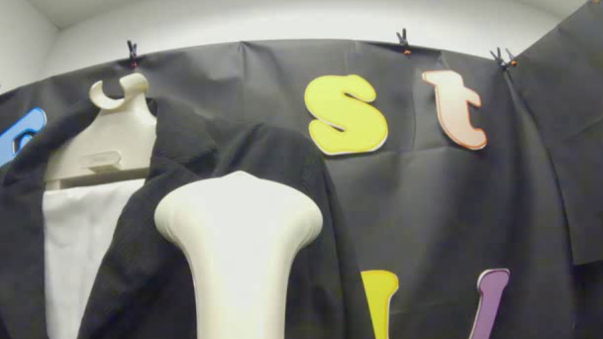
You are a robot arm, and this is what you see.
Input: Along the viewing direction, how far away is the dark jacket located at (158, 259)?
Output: The camera is 18.2 cm from the dark jacket located at (158, 259).
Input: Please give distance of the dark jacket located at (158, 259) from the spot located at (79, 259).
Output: 8.2 cm
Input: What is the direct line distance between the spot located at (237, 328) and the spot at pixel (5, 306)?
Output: roughly 21.0 cm
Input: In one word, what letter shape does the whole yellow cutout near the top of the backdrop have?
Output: S
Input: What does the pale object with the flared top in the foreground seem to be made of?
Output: It seems to be made of smooth, hard plastic.
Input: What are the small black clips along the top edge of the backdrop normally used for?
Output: They are used to hold fabric or sheets in place.
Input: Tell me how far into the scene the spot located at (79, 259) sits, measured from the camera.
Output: I'd say 19.5 cm.
